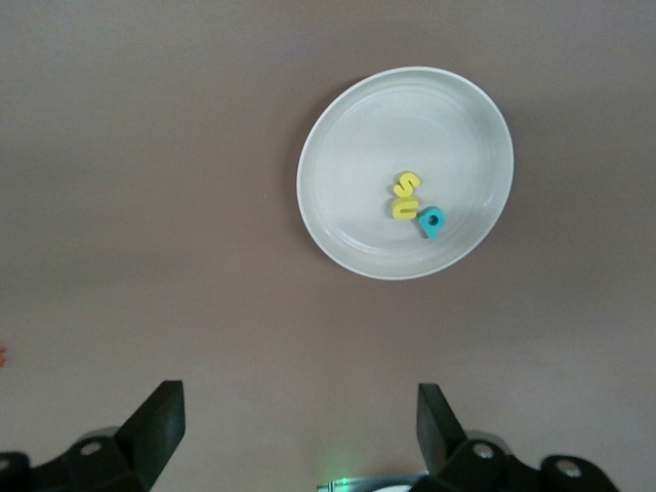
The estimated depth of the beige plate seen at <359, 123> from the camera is 34.9 cm.
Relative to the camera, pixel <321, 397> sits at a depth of 50.1 cm.
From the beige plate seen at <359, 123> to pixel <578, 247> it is 27.9 cm.
